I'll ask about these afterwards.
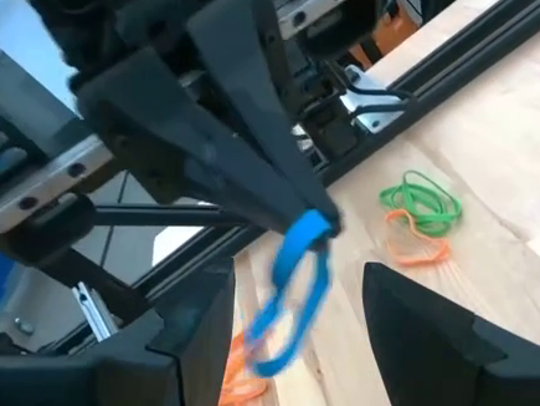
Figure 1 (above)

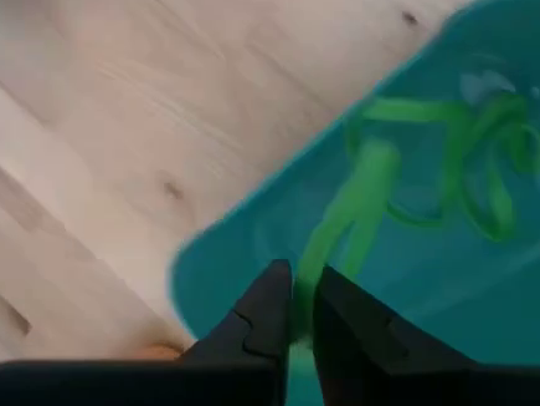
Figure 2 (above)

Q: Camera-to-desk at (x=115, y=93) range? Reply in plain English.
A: Depth: 19.8 cm.
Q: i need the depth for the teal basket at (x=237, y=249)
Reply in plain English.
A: I'd estimate 17.9 cm.
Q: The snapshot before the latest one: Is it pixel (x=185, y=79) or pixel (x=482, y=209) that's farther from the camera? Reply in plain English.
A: It's pixel (x=482, y=209).
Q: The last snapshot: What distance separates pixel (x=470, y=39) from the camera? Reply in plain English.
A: 12.4 cm, roughly.
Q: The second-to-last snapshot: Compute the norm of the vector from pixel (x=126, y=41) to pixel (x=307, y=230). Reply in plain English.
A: Straight line: 8.9 cm.
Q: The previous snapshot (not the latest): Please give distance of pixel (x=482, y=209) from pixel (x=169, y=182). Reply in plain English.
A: My estimate is 29.2 cm.
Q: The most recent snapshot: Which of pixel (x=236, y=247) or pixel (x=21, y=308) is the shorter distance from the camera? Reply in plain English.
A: Pixel (x=236, y=247) is closest.
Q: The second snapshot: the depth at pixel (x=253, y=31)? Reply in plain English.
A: It's 16.8 cm away.
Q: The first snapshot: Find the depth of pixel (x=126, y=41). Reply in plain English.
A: Around 13.3 cm.
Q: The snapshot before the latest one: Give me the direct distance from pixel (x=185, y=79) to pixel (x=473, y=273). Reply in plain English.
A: Somewhere around 27.1 cm.
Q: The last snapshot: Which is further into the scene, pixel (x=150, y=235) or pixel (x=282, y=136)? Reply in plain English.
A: I think pixel (x=150, y=235).
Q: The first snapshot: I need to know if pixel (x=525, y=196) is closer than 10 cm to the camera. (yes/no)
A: no
